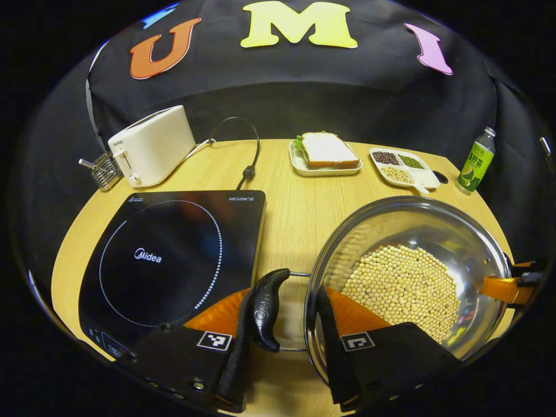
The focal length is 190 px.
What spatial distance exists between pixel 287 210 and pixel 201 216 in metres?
0.126

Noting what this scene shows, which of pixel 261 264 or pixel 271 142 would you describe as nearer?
pixel 261 264

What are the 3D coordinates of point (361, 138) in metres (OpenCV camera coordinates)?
(0.266, -0.262, 0.517)

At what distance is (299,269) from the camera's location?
0.206 m

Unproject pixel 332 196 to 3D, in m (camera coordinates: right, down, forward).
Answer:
(0.090, -0.024, 0.297)

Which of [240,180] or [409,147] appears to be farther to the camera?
[409,147]

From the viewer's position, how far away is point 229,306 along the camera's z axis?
10.4 cm

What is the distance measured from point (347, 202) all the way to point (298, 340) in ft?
0.770

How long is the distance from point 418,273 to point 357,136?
506 mm

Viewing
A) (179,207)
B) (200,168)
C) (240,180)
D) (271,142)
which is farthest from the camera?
(271,142)

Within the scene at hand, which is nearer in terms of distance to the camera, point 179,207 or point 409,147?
point 179,207

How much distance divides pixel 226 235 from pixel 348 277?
0.458ft

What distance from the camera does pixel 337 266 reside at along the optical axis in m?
0.166

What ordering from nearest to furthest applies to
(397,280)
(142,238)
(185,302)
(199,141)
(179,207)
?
(185,302)
(397,280)
(142,238)
(179,207)
(199,141)

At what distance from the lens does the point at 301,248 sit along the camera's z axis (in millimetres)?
229

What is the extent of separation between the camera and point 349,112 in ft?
1.504

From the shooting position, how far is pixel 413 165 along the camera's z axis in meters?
0.336

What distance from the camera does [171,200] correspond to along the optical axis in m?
0.239

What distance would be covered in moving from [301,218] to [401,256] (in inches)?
5.94

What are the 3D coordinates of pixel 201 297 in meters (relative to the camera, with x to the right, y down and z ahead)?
(-0.071, 0.090, 0.139)

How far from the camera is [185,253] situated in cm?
17.4

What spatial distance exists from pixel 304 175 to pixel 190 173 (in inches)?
9.96

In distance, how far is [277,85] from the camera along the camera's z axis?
1.369ft
